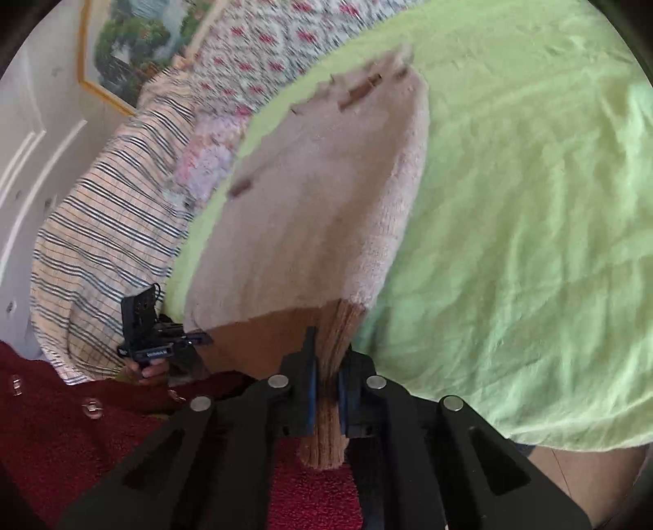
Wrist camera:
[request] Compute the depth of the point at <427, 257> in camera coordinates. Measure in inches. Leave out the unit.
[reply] 4.2
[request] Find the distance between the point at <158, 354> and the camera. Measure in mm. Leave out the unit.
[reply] 292
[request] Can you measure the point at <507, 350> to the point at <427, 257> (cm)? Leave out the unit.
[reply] 5.5
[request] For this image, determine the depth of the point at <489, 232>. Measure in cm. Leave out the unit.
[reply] 8.6
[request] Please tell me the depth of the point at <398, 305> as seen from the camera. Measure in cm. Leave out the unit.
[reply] 10.7
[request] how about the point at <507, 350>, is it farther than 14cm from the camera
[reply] no
